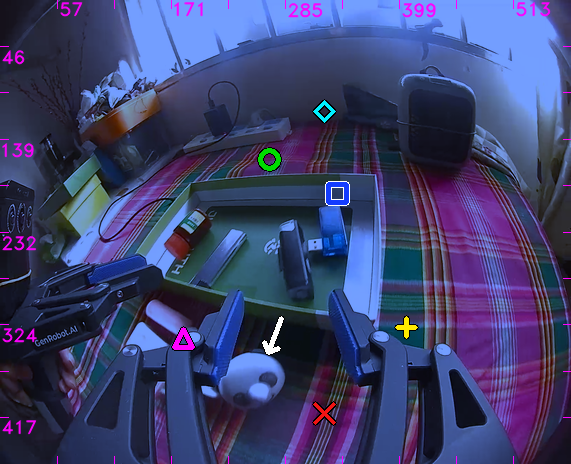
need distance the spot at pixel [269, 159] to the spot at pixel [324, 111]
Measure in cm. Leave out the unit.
20.3
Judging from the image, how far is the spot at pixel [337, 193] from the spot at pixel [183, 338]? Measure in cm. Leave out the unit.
20.3
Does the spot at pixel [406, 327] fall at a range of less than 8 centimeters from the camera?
no
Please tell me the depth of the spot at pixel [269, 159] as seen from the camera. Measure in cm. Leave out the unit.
34.9
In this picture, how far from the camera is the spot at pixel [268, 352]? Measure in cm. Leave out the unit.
14.8
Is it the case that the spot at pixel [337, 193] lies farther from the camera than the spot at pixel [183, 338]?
yes
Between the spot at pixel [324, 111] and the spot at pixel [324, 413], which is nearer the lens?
spot at pixel [324, 413]
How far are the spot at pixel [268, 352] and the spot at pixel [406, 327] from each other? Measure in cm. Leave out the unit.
10.5
